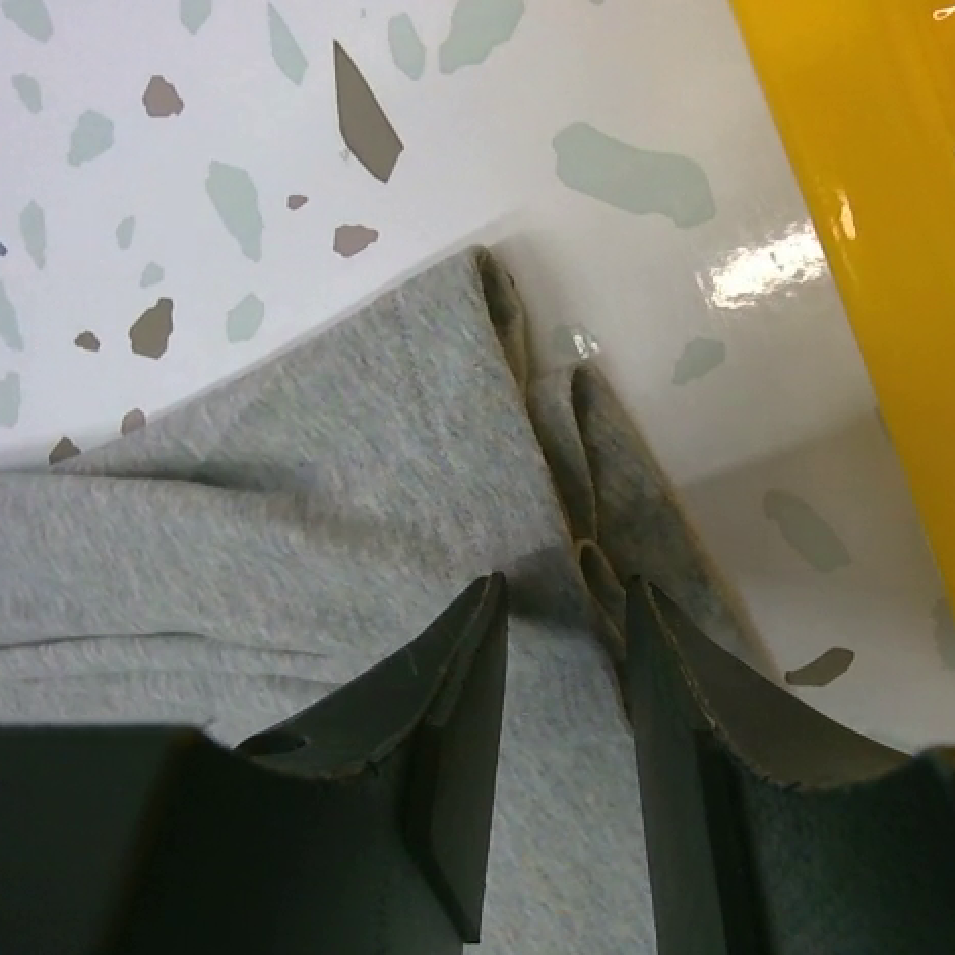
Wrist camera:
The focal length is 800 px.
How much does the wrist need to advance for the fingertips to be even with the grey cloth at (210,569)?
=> About 2.9 cm
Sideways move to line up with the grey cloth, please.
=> 8.6 cm to the left
